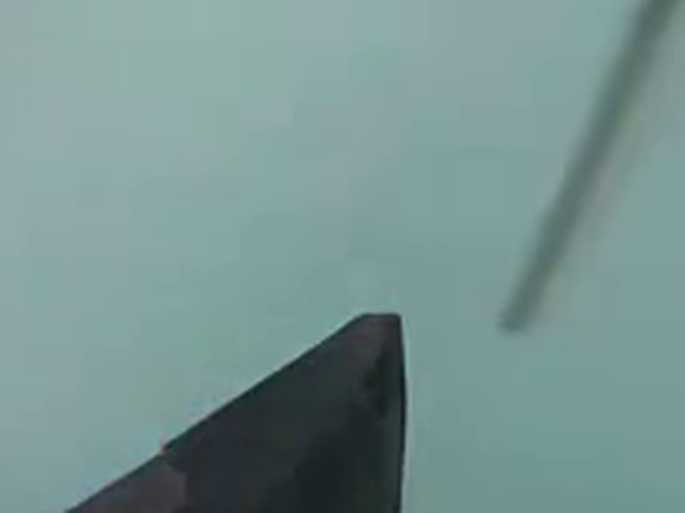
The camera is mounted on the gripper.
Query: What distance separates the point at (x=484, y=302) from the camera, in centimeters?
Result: 28.1 centimeters
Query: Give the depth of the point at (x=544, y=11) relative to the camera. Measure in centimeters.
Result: 28.7 centimeters
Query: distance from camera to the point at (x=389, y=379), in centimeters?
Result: 9.8 centimeters
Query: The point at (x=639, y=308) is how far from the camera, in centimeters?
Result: 28.9 centimeters
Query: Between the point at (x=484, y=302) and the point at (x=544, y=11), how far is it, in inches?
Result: 3.1 inches
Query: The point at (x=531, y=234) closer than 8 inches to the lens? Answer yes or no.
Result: no
